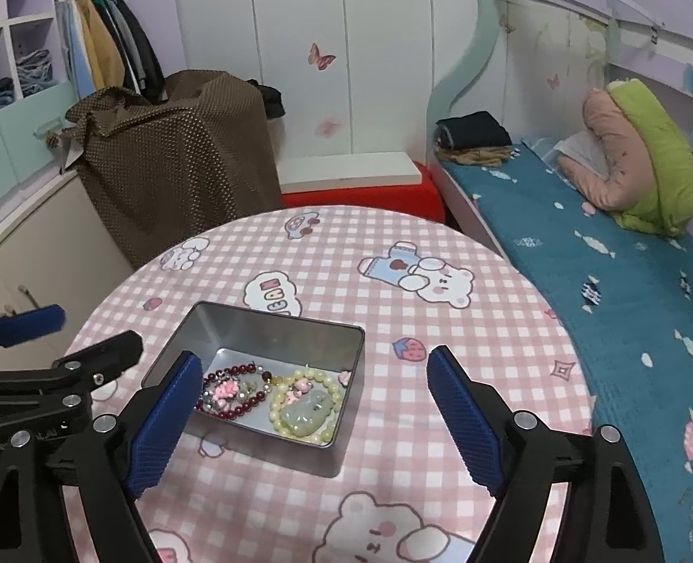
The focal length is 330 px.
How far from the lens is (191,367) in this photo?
0.334 feet

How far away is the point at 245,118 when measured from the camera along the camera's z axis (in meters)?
0.946

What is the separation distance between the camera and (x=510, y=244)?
0.901 m

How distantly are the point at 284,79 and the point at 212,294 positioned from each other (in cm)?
132.6

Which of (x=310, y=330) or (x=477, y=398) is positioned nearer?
(x=477, y=398)

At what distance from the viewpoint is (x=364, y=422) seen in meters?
0.247

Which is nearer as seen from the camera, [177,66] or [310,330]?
[310,330]

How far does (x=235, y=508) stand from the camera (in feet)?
0.624

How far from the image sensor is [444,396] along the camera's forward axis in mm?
105

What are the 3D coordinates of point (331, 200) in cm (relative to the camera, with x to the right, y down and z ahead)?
(-5.8, -33.6, 134.2)

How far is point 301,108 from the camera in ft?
4.581

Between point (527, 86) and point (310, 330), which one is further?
point (527, 86)

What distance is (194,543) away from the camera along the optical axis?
16.4 centimetres

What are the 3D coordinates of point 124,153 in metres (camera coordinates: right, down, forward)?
(-0.621, -0.364, 0.733)

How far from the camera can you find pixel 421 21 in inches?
44.41

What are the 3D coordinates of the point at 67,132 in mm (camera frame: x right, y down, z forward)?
(-820, -444, 645)

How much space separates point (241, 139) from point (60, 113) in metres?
0.648

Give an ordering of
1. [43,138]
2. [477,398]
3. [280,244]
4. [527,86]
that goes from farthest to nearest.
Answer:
[527,86] > [43,138] > [280,244] > [477,398]

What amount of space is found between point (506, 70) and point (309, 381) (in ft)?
5.631

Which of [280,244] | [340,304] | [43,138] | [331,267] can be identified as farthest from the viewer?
[43,138]

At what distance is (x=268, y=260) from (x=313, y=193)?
3.217ft

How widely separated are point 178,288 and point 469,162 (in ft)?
4.255

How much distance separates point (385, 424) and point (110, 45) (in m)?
1.383
